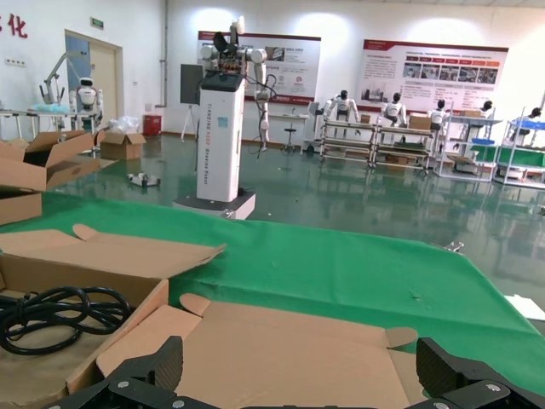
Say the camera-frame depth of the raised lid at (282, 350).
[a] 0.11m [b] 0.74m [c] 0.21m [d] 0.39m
d
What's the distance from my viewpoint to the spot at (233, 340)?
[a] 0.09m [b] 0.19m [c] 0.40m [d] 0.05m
c
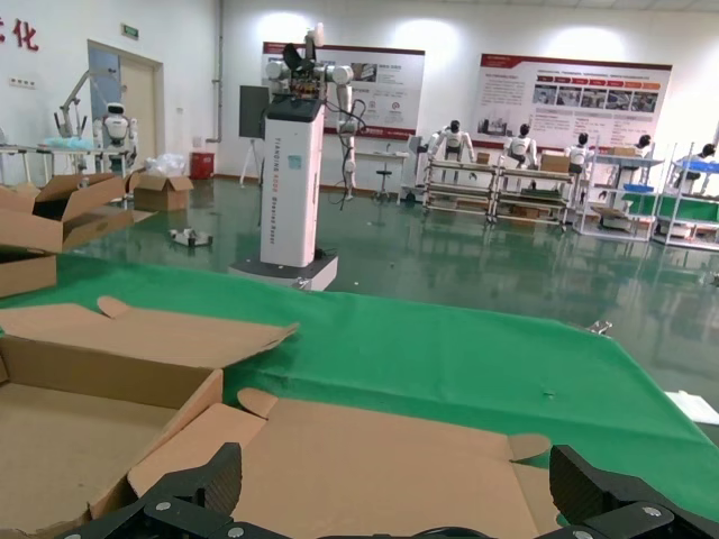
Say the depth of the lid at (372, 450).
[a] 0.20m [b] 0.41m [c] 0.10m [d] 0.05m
b
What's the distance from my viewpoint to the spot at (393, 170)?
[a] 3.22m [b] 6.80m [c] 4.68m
b
